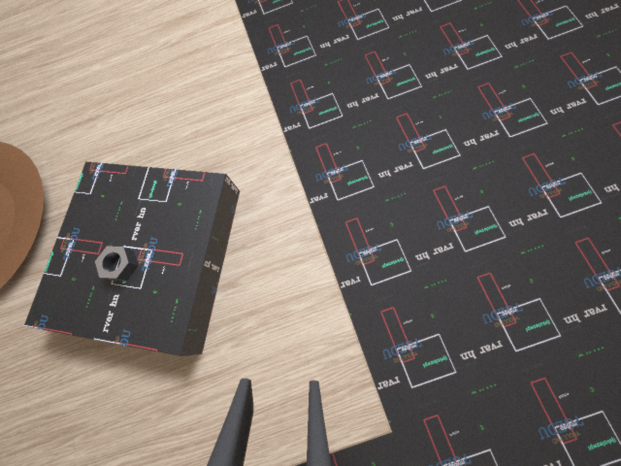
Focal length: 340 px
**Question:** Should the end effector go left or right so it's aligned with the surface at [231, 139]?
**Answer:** Left

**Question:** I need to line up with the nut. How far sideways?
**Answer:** 20.3 centimeters left

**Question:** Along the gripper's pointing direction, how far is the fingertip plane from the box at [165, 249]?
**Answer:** Approx. 23.3 centimeters

